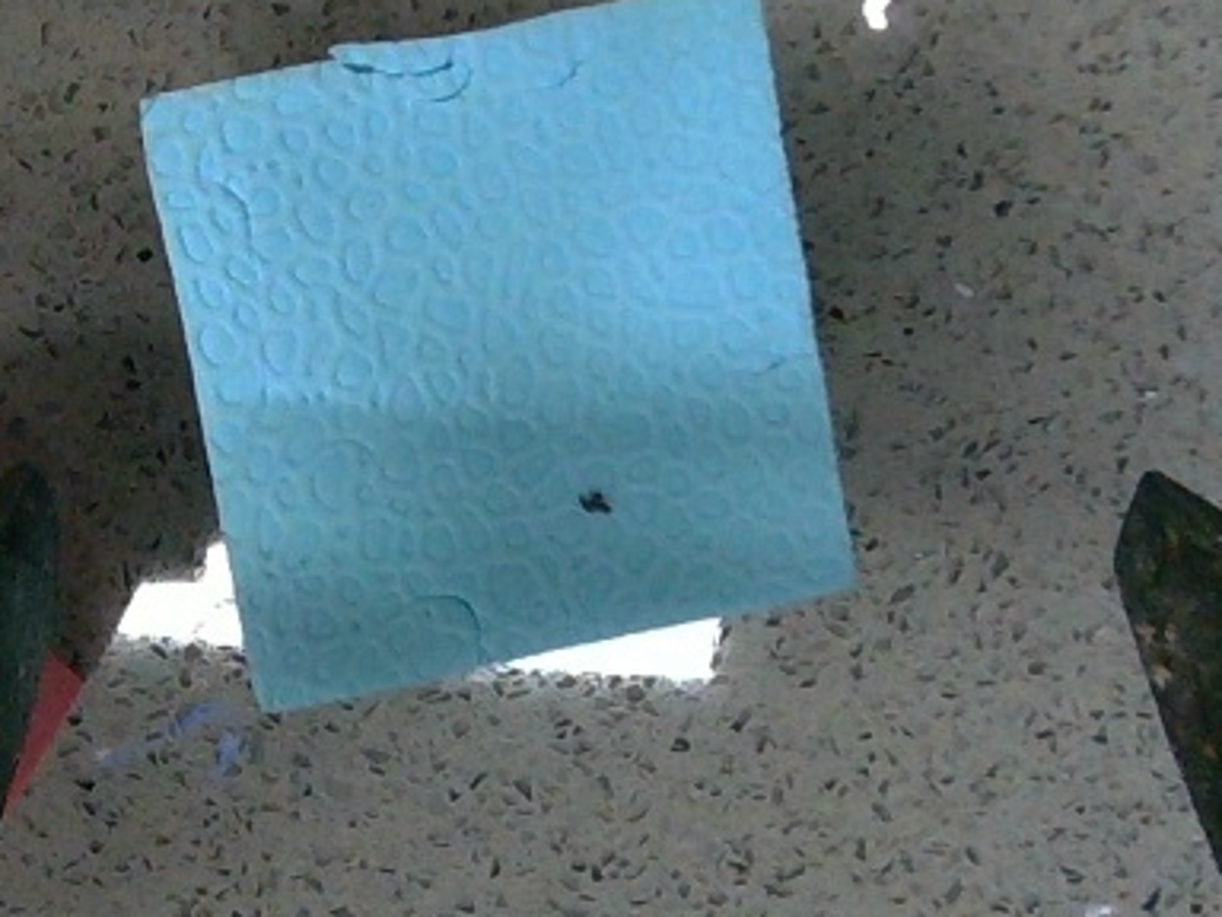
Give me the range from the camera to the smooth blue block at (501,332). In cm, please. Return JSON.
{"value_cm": 11.6}

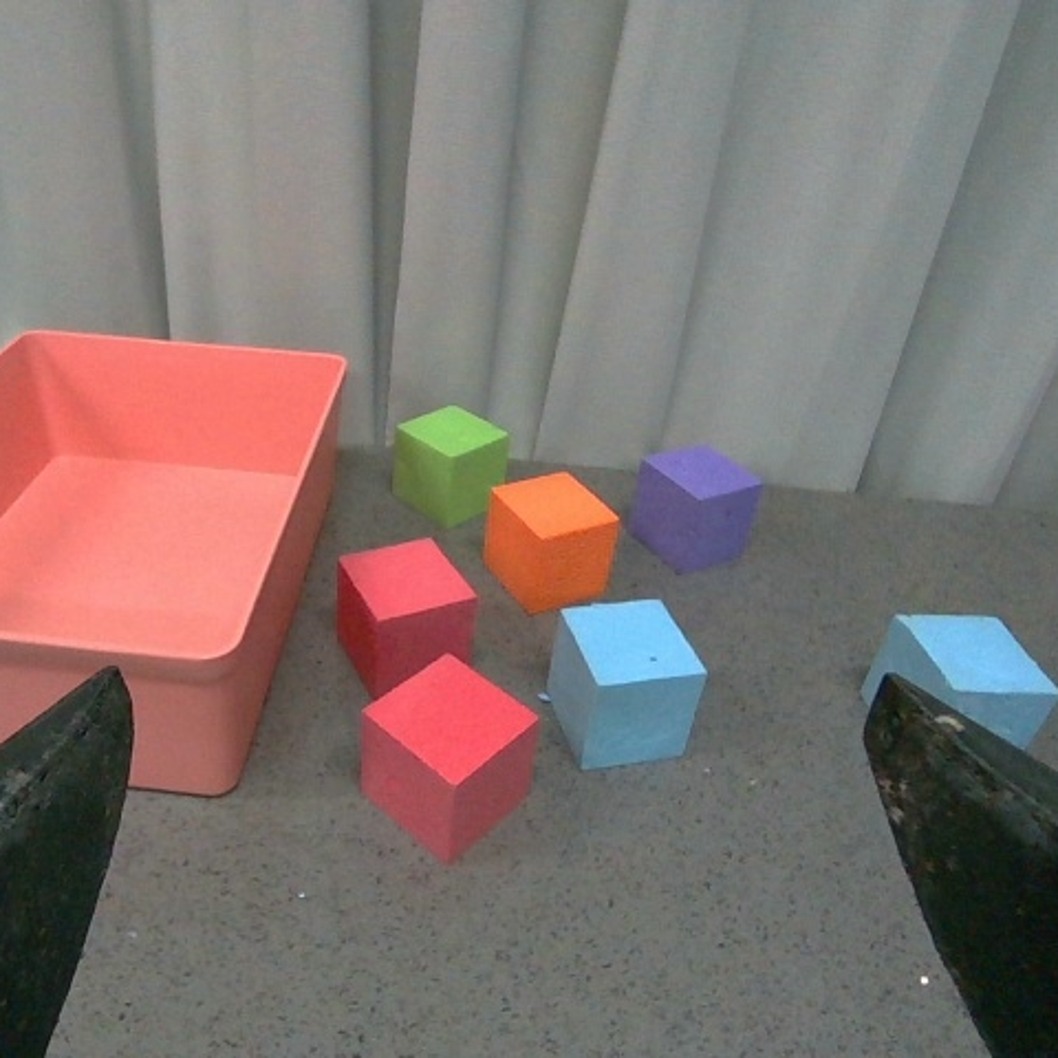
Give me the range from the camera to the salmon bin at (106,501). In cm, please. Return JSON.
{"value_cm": 64.2}

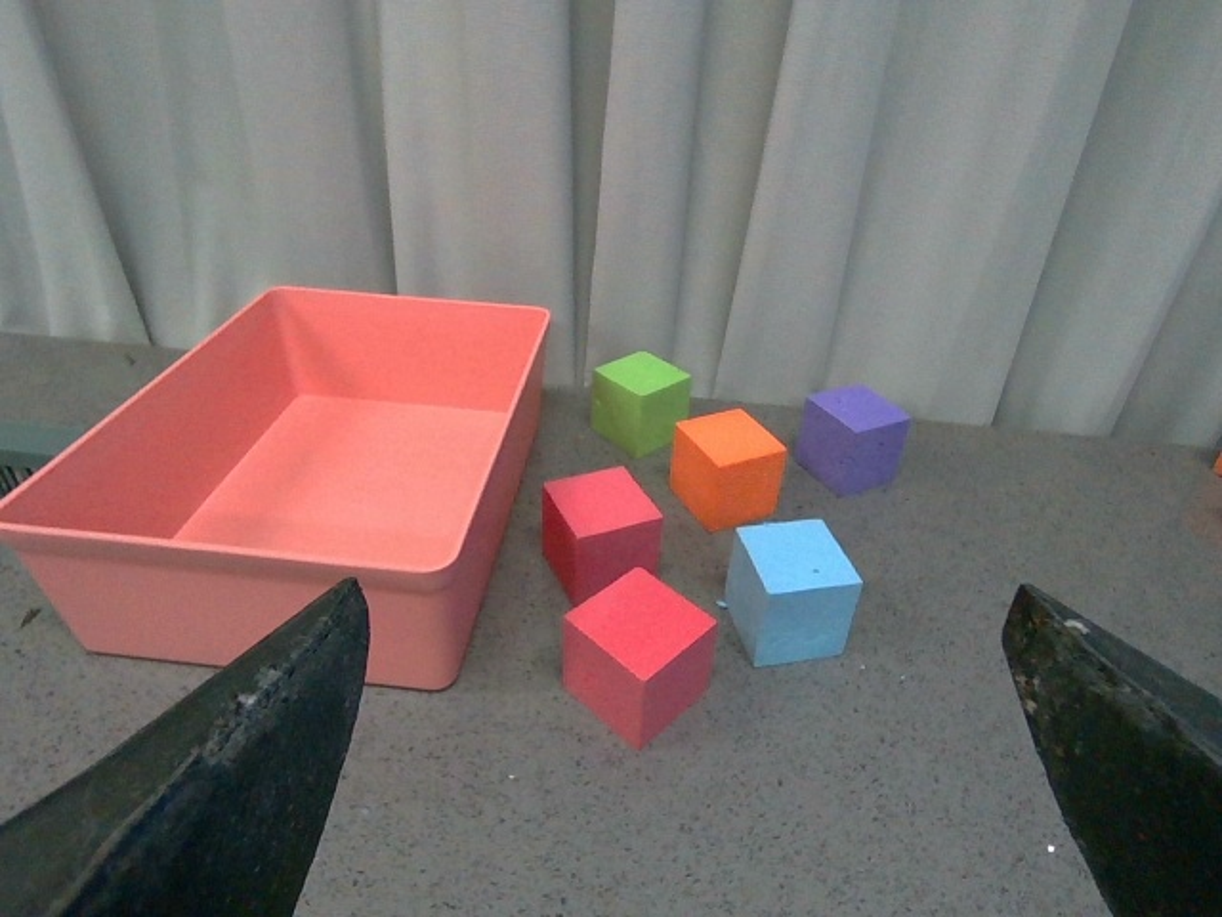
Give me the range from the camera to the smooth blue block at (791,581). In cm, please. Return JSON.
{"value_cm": 43.2}

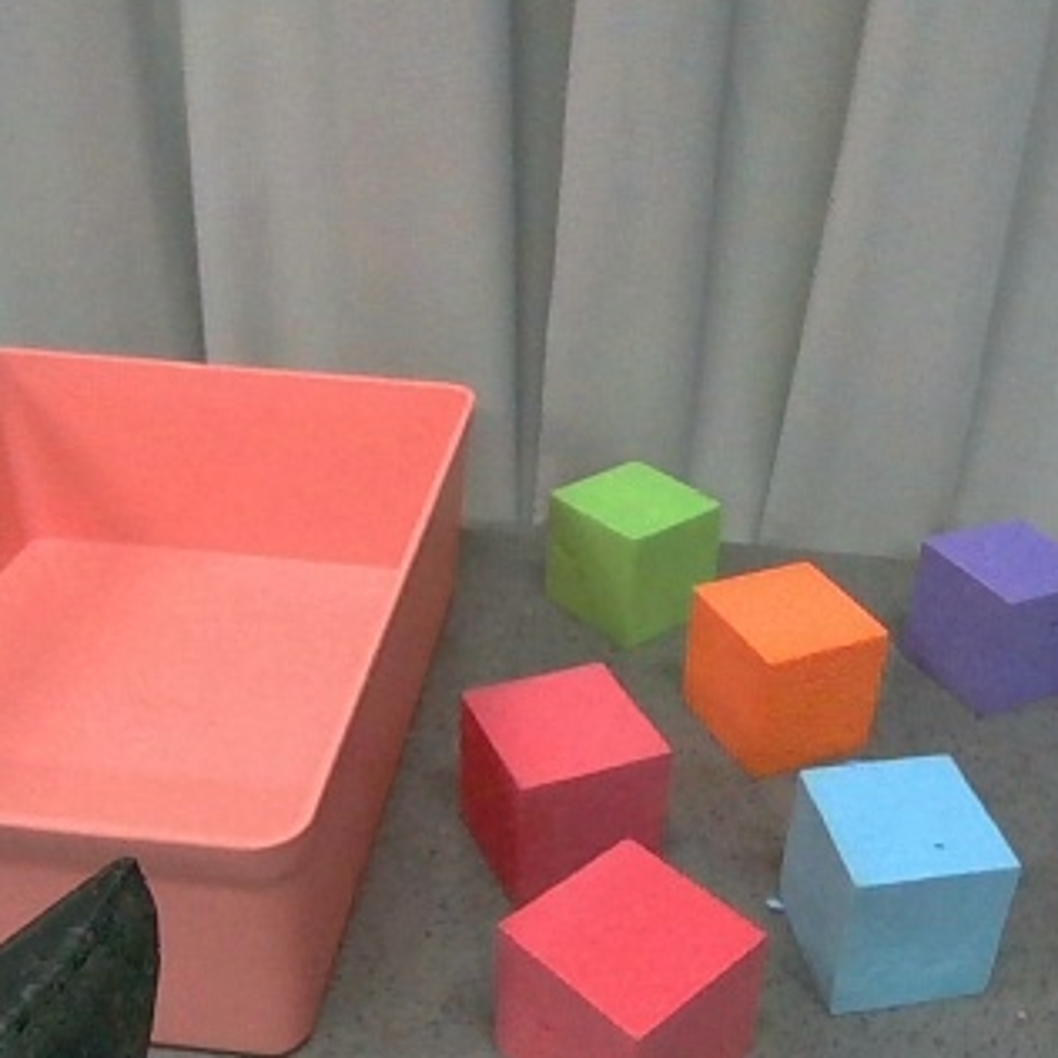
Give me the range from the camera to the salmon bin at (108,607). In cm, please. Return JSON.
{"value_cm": 64.1}

